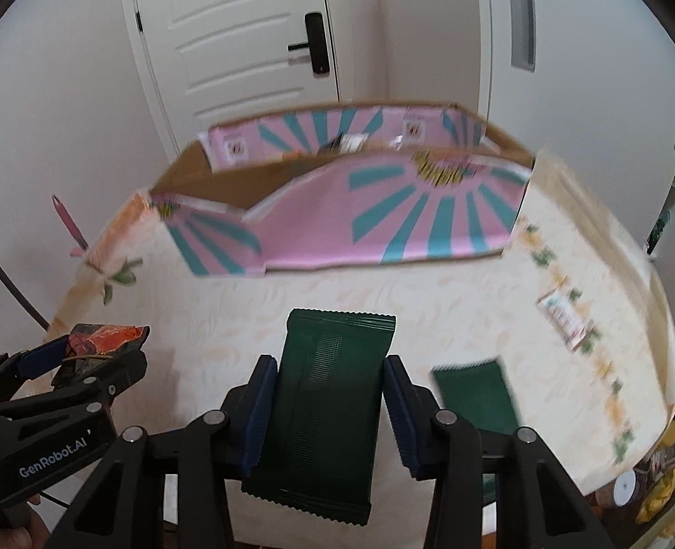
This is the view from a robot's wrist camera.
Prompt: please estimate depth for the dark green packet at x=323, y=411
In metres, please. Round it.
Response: 0.10 m

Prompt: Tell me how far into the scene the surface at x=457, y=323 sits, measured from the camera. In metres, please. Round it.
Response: 0.19 m

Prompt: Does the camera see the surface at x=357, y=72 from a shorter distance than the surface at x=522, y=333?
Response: No

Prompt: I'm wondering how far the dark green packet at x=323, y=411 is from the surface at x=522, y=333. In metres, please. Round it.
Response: 0.17 m

